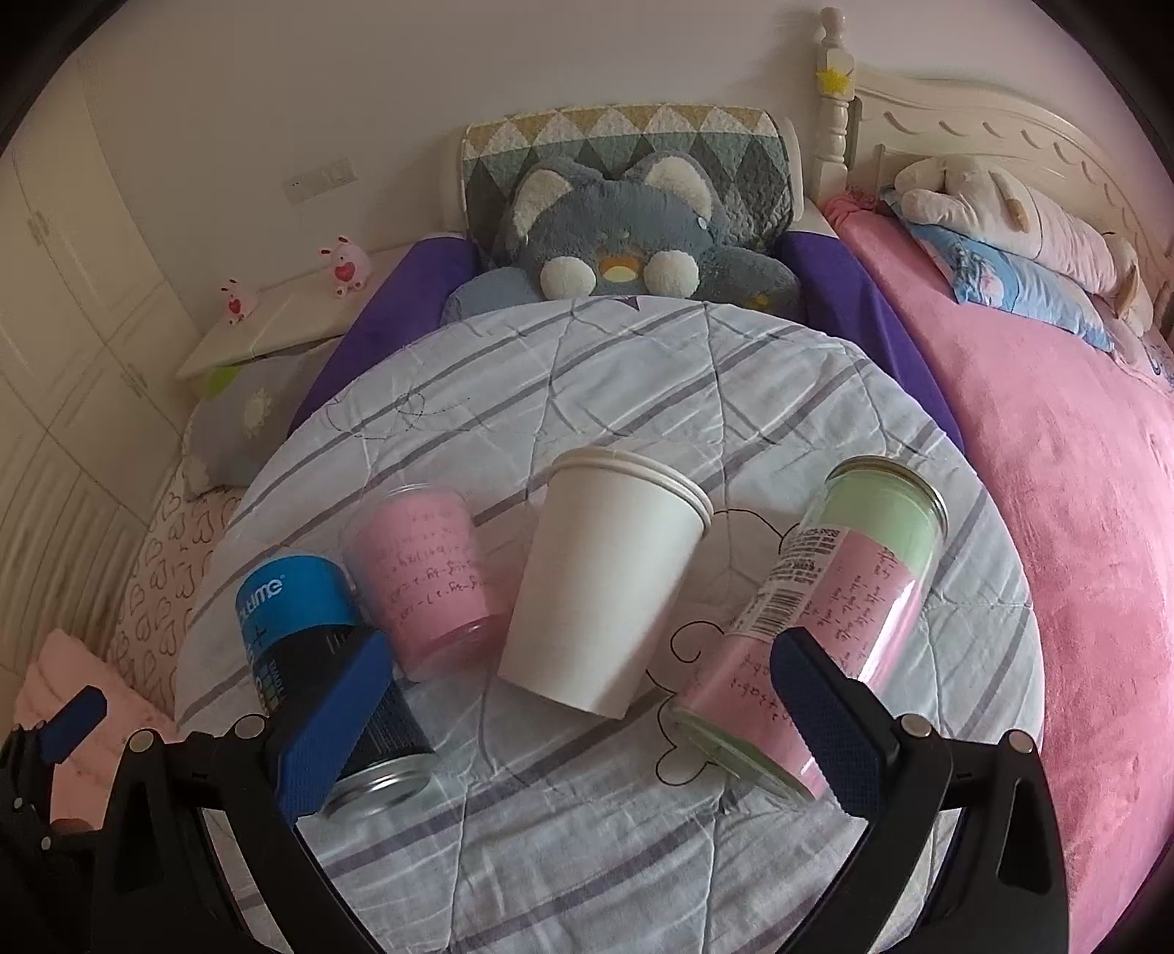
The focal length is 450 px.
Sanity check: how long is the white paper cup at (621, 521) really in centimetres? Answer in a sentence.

The span of the white paper cup at (621, 521) along its longest direction is 9.3 cm.

